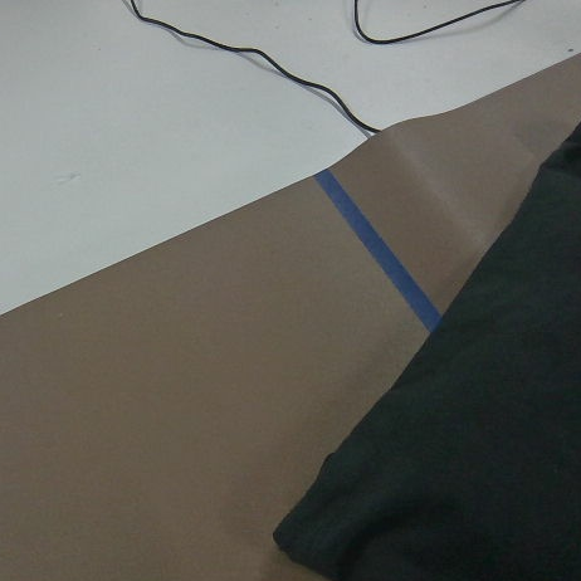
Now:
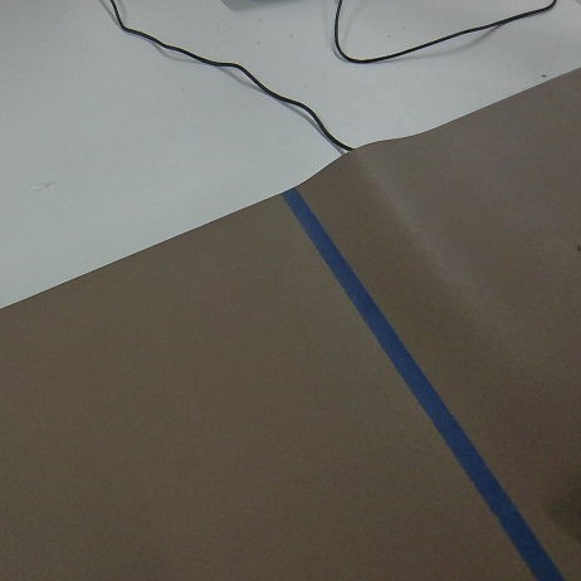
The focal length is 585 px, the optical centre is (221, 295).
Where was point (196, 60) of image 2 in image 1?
[215, 47]
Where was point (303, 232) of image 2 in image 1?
[337, 213]
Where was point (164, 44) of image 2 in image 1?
[181, 32]
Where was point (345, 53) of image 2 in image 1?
[365, 34]
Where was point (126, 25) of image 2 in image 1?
[142, 14]
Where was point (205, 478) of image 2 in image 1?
[250, 460]
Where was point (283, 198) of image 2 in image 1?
[315, 179]
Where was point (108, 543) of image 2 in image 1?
[156, 527]
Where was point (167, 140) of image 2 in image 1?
[190, 128]
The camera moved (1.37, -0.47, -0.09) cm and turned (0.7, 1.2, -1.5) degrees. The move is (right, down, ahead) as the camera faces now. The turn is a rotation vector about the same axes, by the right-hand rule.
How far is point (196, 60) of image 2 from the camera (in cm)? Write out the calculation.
In image 1: (215, 47)
Lens distortion: small
With the camera's turn undone = (215, 47) rotated by (-0.7, -1.2, 1.5) degrees = (209, 55)
Parallax in x = 209 − 196 = 13 px
Pixels from centre = 209 − 221 = -12 px
Depth = (focal length × move right − pixels from centre × move ahead) ÷ parallax = (585 × 1.37 − (-12) × (-0.09)) ÷ 13 = (801.45 − 1.08) ÷ 13 = 800.37 ÷ 13 = 61.6 cm
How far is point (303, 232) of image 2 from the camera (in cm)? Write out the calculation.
In image 1: (337, 213)
Lens distortion: small
With the camera's turn undone = (337, 213) rotated by (-0.7, -1.2, 1.5) degrees = (326, 223)
Parallax in x = 326 − 303 = 23 px
Pixels from centre = 326 − 221 = 105 px
Depth = (focal length × move right − pixels from centre × move ahead) ÷ parallax = (585 × 1.37 − 105 × (-0.09)) ÷ 23 = (801.45 − (-9.45)) ÷ 23 = 810.9 ÷ 23 = 35.3 cm
